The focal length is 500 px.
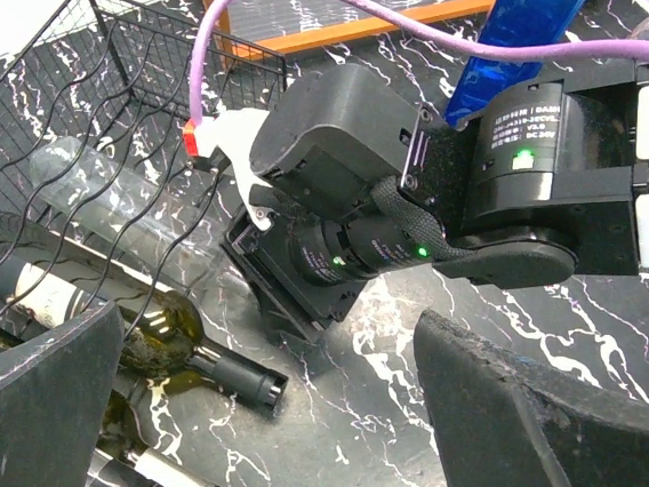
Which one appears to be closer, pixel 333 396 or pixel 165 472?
pixel 165 472

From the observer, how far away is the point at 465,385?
113 millimetres

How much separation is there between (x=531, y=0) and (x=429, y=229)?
0.279 m

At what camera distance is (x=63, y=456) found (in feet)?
0.337

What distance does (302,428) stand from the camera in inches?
16.43

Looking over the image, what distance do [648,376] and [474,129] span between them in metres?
0.342

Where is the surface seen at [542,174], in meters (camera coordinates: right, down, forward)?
(0.083, -0.026, 0.199)

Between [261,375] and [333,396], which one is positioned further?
[333,396]

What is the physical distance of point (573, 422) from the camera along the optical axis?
0.074 meters

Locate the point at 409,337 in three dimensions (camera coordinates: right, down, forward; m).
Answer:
(0.076, 0.086, 0.458)

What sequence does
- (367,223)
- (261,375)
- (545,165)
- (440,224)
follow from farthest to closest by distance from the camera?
(261,375) → (367,223) → (440,224) → (545,165)

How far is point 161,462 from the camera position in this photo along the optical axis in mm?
347

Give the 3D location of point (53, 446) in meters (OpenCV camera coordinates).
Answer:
(-0.057, 0.043, 0.098)

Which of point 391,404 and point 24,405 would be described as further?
point 391,404

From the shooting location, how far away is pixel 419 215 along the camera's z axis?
0.731 ft

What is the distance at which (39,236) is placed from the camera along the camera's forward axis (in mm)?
397

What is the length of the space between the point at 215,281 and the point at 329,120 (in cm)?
29.3

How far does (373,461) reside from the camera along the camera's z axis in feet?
1.351

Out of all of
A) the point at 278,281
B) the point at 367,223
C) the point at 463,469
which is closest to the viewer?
the point at 463,469

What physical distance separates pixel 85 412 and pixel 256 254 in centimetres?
20.2

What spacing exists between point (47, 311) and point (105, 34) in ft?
0.952

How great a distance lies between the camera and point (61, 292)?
36.3 cm

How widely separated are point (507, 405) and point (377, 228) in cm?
15.9
